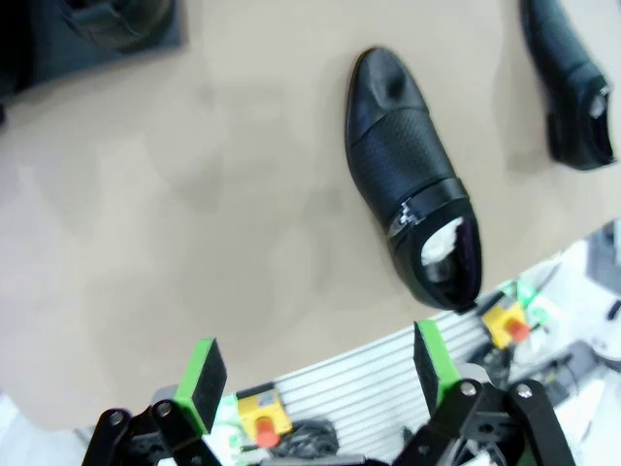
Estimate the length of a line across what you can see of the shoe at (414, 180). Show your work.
Real span ≈ 8.9 cm
Edges: (367, 203), (450, 164)
Span in pixels = sqrt((450 - 367)^2 + (203 - 164)^2) = 92 px
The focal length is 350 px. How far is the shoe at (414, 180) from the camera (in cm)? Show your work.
Depth = focal length * real span / span in pixels = 350 * 8.9 / 92 = 33.9 cm
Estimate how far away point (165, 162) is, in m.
0.314
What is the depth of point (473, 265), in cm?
33.3
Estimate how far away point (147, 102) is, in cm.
29.2
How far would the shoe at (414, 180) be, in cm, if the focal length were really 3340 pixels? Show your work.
Depth = focal length * real span / span in pixels = 3340 * 8.9 / 92 = 323.1 cm
